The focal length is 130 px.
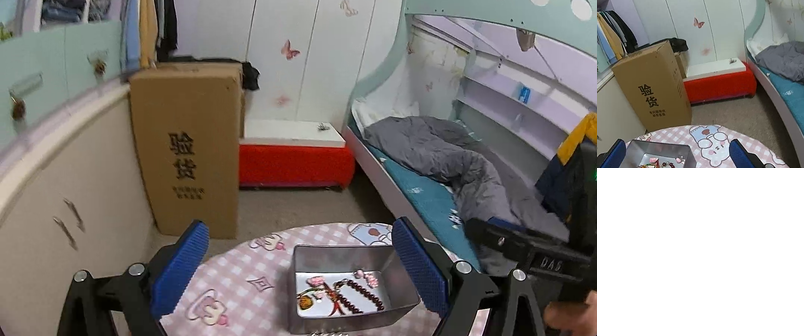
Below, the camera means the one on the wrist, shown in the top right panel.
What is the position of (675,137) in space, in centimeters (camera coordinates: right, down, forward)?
(-6.4, 14.0, 31.5)

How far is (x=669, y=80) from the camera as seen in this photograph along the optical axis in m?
0.906

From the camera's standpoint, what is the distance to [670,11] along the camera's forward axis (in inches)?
49.75

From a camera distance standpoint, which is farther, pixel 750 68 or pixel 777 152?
pixel 750 68

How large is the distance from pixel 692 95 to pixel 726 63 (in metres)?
0.529

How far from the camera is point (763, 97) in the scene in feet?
4.645

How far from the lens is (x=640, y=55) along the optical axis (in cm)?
80.9

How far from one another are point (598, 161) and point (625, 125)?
104.9 centimetres

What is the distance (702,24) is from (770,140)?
4.415 feet

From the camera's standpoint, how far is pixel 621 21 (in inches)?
42.05

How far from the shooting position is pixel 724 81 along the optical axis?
131.0 cm

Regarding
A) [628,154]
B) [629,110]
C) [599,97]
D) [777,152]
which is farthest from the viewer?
[629,110]

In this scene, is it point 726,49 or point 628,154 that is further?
point 726,49

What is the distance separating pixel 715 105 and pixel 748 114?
397 millimetres

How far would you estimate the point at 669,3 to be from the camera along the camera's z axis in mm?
1212

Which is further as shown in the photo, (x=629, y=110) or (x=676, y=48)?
(x=676, y=48)

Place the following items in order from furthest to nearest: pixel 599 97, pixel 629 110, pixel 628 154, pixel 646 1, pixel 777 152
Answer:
1. pixel 646 1
2. pixel 629 110
3. pixel 777 152
4. pixel 599 97
5. pixel 628 154

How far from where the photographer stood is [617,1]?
3.390ft

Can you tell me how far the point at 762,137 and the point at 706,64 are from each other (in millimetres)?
1010

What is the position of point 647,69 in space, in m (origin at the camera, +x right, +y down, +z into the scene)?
(-0.364, -0.107, 0.847)

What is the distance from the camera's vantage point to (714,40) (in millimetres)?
1453

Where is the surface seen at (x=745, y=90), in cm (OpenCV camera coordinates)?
(50.6, 5.4, 137.2)

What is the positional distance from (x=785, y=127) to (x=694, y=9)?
150.2 cm
